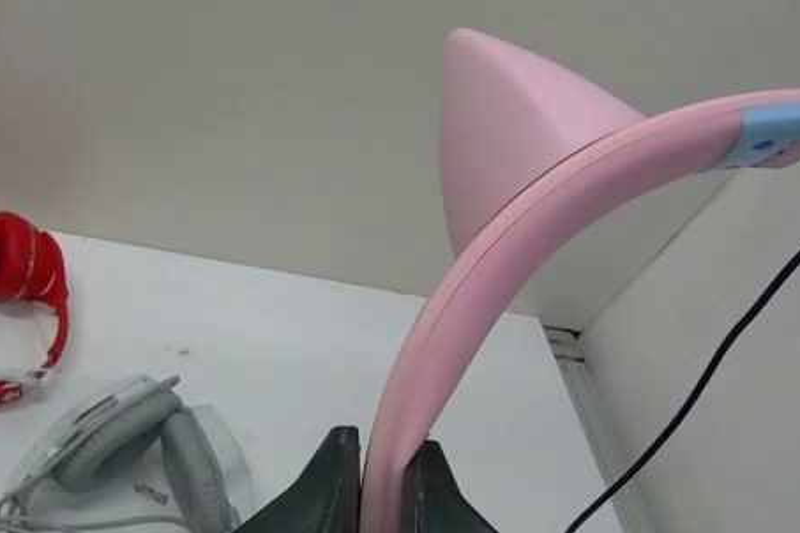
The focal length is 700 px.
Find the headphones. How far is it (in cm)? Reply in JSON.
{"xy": [99, 440], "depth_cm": 52.9}
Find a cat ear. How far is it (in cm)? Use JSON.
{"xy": [518, 113], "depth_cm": 14.0}
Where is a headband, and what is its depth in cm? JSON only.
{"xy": [543, 154], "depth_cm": 13.2}
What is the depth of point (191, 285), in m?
0.778
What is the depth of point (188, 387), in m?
0.697
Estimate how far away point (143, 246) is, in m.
0.778
